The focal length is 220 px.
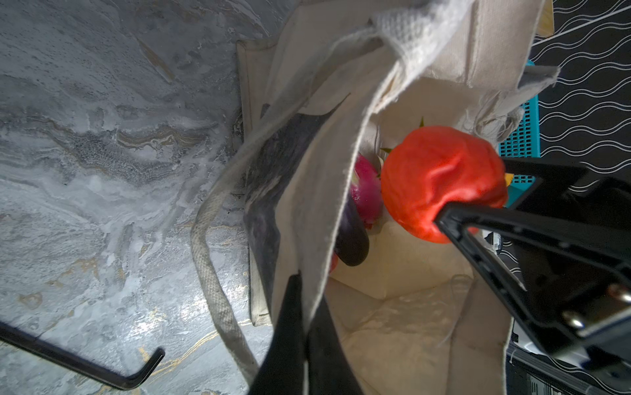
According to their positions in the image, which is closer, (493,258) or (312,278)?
(312,278)

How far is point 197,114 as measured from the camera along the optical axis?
0.273 m

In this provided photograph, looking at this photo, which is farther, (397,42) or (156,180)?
(156,180)

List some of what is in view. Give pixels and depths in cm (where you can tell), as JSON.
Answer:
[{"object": "pink dragon fruit", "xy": [366, 191]}, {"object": "red tomato", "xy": [440, 181], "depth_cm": 12.6}]

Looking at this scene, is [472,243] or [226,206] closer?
[472,243]

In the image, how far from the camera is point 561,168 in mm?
140

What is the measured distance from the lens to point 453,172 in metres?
0.125

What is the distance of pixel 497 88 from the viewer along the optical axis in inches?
6.28

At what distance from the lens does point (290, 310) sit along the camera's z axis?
0.239ft

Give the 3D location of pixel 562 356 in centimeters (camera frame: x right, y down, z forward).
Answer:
(12.2, 7.7, 10.7)

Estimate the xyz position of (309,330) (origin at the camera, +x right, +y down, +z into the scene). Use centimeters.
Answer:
(0.0, 4.2, 6.8)

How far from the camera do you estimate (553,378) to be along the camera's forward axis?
1.980 ft

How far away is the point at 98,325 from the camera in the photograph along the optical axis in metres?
0.225

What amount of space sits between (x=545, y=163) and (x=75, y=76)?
0.403 m

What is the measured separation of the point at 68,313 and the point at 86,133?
0.165 m

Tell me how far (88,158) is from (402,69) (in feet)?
0.969

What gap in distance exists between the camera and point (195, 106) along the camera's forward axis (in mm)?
272

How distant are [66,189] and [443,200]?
0.325 m
